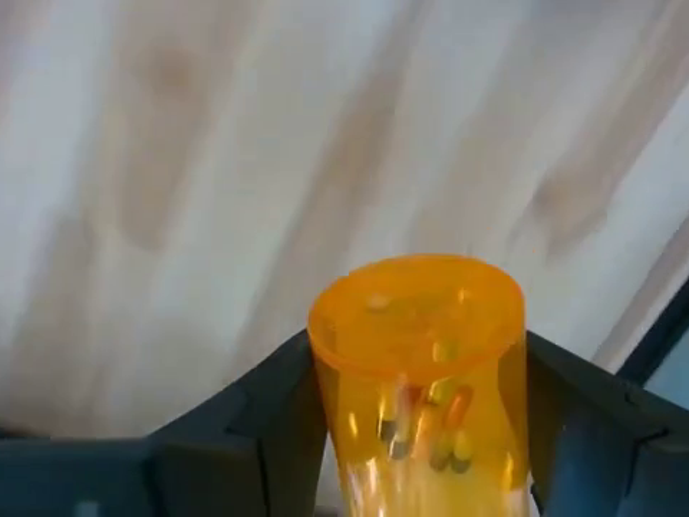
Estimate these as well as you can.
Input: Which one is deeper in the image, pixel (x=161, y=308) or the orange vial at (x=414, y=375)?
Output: Pixel (x=161, y=308), I'd say.
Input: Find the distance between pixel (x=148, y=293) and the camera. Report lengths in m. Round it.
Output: About 0.22 m from the camera.
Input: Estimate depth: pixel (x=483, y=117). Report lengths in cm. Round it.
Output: Looks like 20 cm.
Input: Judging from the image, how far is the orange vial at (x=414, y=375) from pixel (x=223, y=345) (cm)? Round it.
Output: About 17 cm.
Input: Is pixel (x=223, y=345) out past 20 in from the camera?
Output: No.
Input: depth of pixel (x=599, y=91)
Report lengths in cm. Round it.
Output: Roughly 20 cm from the viewpoint.
